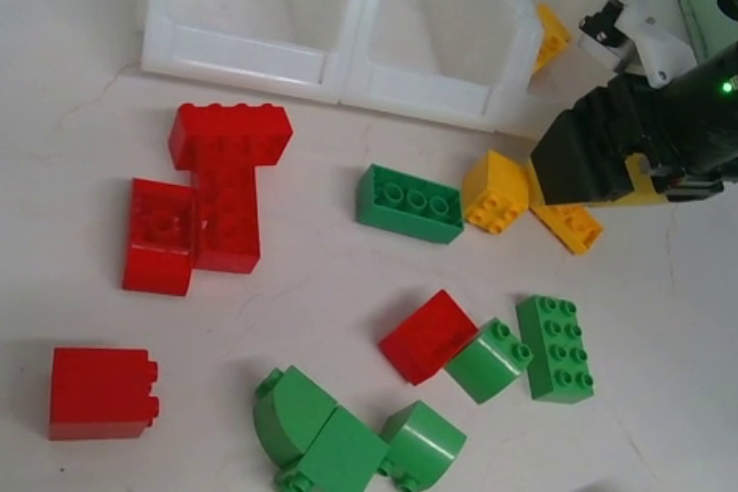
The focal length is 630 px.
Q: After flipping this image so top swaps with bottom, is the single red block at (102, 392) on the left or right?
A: Left
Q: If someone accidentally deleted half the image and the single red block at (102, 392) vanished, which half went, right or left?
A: Left
